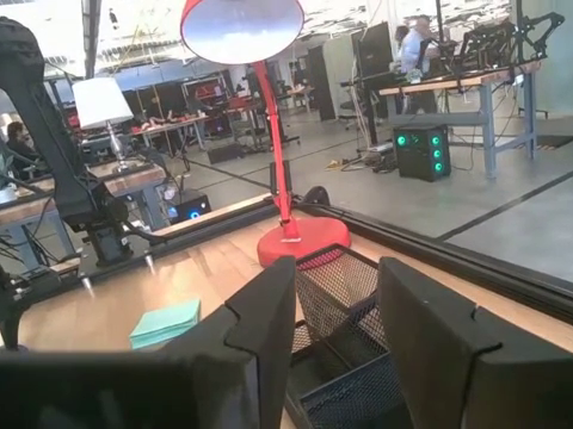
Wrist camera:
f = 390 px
**Question:** Let me know the depth of the spot at <102, 321>.
**Answer:** 0.55 m.

**Question:** Let me know the depth of the spot at <552, 262>.
**Answer:** 1.82 m.

**Question:** Let me know the depth of the spot at <315, 22>.
**Answer:** 4.23 m.

**Question:** Let me know the depth of the spot at <542, 297>.
**Answer:** 0.35 m.

**Question:** Let me know the depth of the spot at <556, 97>.
**Answer:** 3.93 m.

**Question:** Let me know the depth of the spot at <544, 225>.
**Answer:** 2.17 m.

